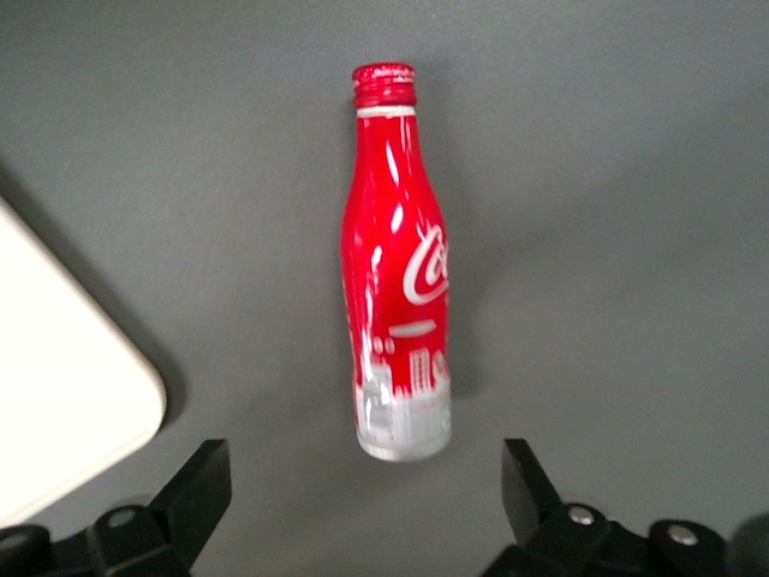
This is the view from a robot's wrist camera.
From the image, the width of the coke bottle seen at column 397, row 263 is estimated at 4.7 centimetres.
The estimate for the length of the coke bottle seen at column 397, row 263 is 17.6 centimetres.
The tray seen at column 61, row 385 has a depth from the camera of 25.9 centimetres.
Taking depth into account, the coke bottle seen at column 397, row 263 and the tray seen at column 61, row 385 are 21.0 centimetres apart.
